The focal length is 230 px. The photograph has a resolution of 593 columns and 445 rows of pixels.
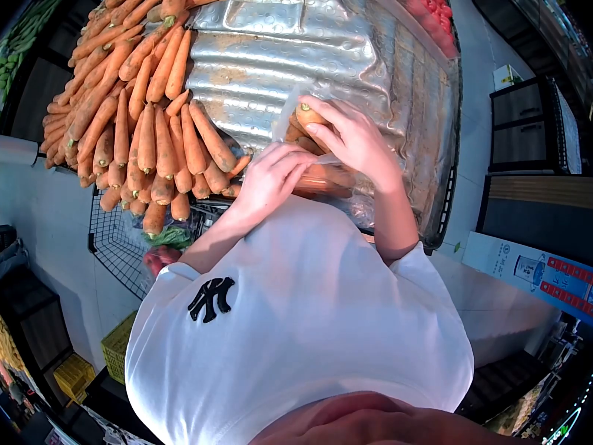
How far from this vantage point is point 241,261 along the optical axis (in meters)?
0.273

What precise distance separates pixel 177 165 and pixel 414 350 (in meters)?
0.544

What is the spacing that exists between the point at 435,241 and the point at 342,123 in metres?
0.595

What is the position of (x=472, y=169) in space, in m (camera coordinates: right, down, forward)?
(1.704, -0.502, 1.674)

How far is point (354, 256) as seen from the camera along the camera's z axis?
32.3 centimetres

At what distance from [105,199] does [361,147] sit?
569 mm

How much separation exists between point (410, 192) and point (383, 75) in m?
0.338

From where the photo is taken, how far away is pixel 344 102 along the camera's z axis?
11.86 inches

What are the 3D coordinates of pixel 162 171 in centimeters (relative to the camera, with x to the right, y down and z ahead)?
(-29.1, -11.2, 42.8)

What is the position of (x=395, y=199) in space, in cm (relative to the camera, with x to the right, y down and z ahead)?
(15.2, -3.5, 32.6)

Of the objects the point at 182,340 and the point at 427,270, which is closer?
the point at 182,340

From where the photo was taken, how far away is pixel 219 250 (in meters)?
0.359

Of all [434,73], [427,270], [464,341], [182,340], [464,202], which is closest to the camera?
[182,340]

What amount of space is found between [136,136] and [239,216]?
351 millimetres

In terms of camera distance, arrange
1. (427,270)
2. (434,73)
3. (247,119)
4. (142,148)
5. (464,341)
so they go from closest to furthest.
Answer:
(464,341), (427,270), (142,148), (247,119), (434,73)

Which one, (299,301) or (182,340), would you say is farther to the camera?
(299,301)

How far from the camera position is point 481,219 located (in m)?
1.677

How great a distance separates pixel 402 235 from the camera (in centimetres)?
36.7

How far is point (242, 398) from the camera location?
14.2 cm

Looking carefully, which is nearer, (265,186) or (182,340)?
(182,340)

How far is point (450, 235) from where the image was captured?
1.721 m

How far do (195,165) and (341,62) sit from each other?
1.330ft

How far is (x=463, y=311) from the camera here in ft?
6.523
